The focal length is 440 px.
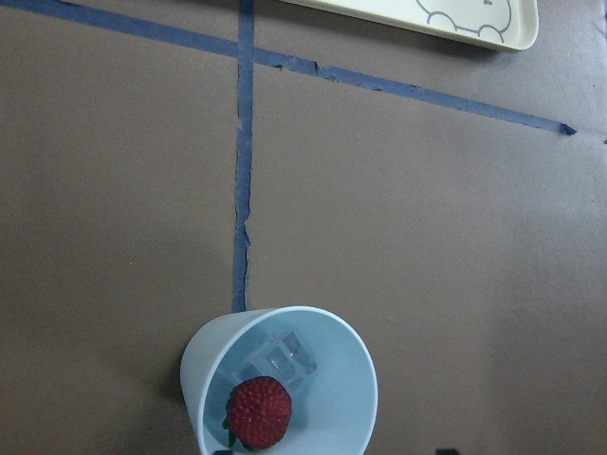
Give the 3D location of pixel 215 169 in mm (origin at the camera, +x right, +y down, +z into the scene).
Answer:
(-50, -34, 249)

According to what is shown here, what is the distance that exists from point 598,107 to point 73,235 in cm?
47.7

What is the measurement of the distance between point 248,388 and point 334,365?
1.88 inches

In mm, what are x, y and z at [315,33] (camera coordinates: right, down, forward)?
(7, -128, 287)

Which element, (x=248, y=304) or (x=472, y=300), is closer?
(x=248, y=304)

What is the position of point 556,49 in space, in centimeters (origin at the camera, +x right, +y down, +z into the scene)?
(23.5, -16.8, 40.9)

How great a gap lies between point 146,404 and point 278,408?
2.62 inches

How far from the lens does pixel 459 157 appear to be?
33.9cm

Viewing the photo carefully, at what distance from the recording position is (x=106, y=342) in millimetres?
216

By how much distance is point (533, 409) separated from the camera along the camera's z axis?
35.4 cm

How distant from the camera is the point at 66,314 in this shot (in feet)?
0.687

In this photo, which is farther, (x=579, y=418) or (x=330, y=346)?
(x=579, y=418)

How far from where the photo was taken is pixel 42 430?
20.1 centimetres

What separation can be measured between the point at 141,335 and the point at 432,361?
19.8 centimetres

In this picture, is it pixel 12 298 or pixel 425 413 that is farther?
pixel 425 413

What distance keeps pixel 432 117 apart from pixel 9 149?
0.267 meters

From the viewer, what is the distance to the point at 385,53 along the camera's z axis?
313mm

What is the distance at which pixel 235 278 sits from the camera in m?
0.250

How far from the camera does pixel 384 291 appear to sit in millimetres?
297

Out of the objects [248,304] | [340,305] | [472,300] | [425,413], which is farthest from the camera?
[472,300]

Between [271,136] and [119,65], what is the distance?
90mm

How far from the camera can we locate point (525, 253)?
0.366 metres

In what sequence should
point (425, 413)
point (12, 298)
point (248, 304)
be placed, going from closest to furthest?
point (12, 298) < point (248, 304) < point (425, 413)
